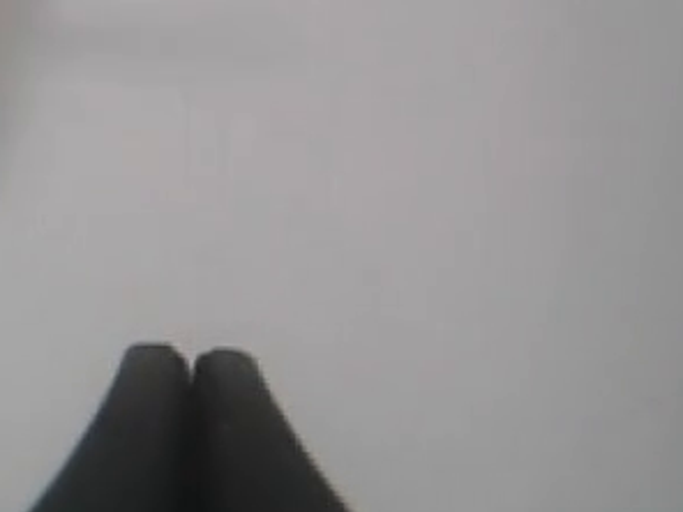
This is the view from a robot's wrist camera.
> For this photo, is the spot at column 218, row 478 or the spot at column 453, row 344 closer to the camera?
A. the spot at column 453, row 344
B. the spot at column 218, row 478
B. the spot at column 218, row 478
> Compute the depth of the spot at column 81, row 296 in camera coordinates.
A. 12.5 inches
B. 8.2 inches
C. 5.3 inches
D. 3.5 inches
A. 12.5 inches
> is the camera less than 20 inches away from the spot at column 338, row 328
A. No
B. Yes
B. Yes
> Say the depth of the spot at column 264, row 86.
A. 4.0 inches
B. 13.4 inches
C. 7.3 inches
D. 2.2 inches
B. 13.4 inches
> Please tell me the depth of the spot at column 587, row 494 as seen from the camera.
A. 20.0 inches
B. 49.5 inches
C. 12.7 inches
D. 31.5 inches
C. 12.7 inches
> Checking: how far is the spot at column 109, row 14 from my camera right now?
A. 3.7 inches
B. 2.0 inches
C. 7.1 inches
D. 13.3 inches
D. 13.3 inches
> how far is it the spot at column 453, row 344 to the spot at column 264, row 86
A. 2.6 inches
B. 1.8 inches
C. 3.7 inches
C. 3.7 inches
